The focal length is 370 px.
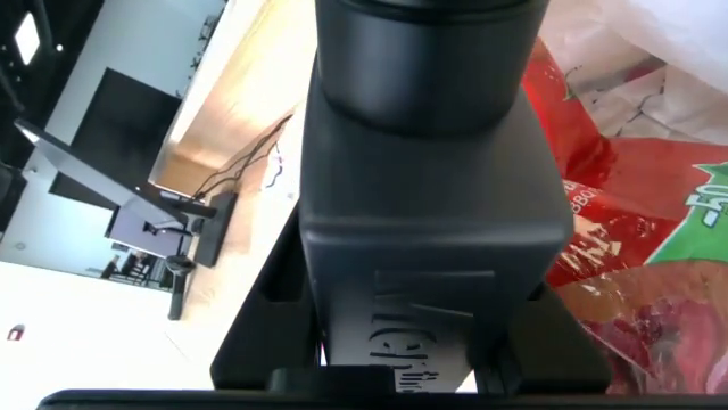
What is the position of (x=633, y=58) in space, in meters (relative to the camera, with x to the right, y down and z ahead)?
(0.125, -0.067, 0.170)

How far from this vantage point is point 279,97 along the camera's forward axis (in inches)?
26.96

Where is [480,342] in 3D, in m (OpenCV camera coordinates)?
(0.025, 0.029, 0.078)

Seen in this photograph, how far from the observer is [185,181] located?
1.05 metres

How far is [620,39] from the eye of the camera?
0.546ft

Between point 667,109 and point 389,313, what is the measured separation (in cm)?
17.3

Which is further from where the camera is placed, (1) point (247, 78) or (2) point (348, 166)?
(1) point (247, 78)

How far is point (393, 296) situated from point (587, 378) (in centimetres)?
3.8

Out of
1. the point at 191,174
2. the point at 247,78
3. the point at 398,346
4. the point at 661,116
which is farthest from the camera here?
the point at 191,174

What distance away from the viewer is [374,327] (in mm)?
72

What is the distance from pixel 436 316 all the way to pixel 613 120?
168mm

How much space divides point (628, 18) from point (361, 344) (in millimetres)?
180

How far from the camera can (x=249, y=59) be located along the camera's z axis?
60.3cm

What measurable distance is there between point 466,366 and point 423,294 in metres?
0.04

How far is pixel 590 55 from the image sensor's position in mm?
178

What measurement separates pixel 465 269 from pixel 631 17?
0.17 meters

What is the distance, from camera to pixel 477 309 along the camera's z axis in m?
0.07

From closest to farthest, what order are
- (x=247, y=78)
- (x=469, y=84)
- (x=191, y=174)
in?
(x=469, y=84) → (x=247, y=78) → (x=191, y=174)

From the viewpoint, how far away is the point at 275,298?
0.261 feet

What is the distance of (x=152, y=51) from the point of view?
4.36 m

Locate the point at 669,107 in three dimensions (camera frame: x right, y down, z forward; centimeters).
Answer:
(13.6, -4.2, 16.2)

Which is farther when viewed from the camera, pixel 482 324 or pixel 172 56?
pixel 172 56

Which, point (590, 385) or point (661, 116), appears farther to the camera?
point (661, 116)
